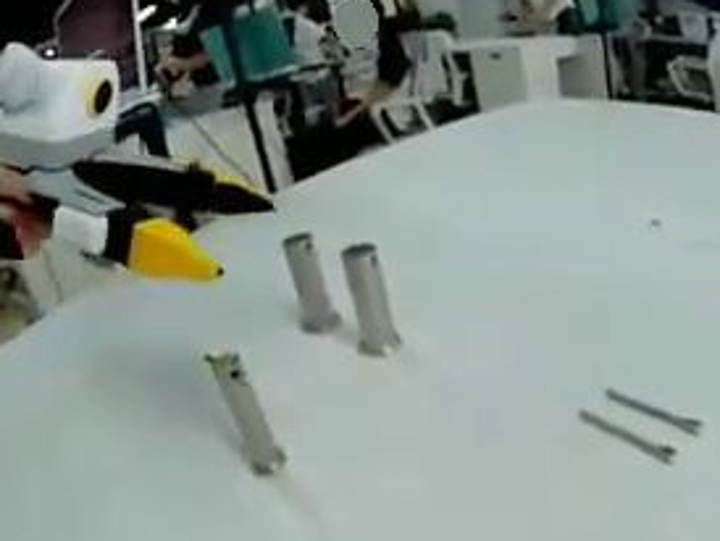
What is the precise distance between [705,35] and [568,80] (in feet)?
6.49

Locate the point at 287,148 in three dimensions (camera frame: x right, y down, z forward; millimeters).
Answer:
(-310, -546, 2405)

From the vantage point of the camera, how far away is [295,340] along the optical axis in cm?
36.9

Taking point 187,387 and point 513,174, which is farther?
point 513,174

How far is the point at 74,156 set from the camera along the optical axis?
30.6cm

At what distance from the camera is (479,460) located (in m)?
0.23

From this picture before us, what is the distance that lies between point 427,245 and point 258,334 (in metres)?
0.17

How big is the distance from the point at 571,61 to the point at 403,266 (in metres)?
3.77

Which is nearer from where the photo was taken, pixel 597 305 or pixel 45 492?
pixel 45 492

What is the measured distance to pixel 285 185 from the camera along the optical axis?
2.27 m

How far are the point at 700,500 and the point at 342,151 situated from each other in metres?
2.35

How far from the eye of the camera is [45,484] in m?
0.28

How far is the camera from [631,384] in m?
0.25

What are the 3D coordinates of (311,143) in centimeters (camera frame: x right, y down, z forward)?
(-20.8, -56.8, 241.1)

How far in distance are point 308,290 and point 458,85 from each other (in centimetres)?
346.4

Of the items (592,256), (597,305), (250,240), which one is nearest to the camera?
(597,305)

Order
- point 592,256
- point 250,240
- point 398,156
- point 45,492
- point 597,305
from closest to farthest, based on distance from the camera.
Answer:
point 45,492, point 597,305, point 592,256, point 250,240, point 398,156

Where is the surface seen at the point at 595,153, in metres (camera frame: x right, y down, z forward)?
(0.289, -0.158, 0.646)

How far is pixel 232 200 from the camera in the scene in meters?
0.37

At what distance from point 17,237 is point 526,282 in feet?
1.10

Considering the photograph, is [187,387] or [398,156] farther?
[398,156]

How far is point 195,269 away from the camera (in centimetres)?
25.9

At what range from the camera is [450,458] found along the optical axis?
0.24m
